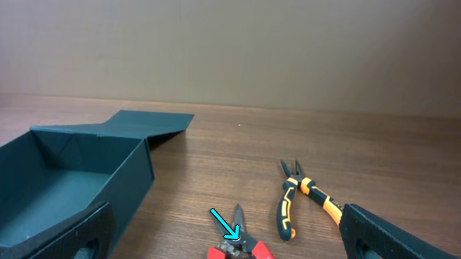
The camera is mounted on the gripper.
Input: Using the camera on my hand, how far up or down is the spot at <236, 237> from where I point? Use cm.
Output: Down by 16.3cm
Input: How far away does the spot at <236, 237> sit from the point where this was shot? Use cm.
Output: 27.8cm
